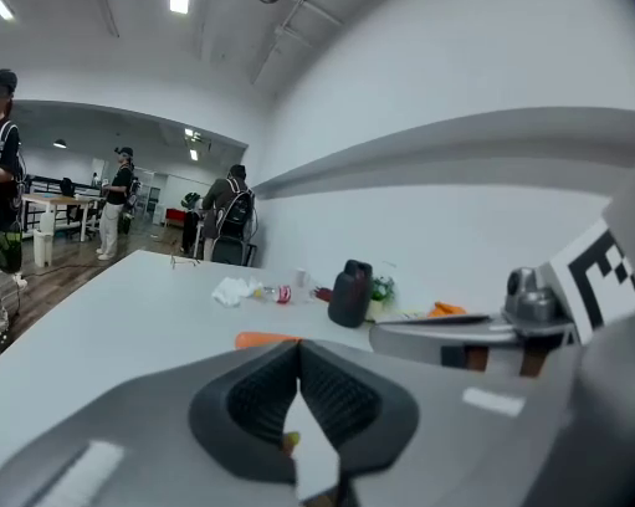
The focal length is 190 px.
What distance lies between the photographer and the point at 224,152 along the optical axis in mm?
3770

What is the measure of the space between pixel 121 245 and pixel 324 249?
3.46 m

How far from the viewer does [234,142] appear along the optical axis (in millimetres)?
2256

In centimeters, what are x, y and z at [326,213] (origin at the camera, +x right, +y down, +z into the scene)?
(5.7, -25.4, 117.3)

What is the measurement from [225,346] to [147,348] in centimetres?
15.0

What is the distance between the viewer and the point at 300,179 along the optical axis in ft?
5.04

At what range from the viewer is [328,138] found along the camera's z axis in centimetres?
99.0

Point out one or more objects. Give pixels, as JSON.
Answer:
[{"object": "food", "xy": [265, 338]}]

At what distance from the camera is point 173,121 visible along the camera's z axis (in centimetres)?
169.1

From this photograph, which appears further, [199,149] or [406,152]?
[199,149]

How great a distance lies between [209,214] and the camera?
1491 mm

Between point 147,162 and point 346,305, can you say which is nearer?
point 346,305

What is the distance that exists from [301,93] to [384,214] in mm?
1606

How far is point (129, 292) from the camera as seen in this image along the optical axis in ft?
1.14

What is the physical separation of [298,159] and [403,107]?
81.6 centimetres

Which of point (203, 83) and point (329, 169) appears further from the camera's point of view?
point (203, 83)

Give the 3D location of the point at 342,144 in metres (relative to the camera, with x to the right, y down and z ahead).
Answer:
(0.137, -0.549, 0.877)

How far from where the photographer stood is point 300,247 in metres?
1.36
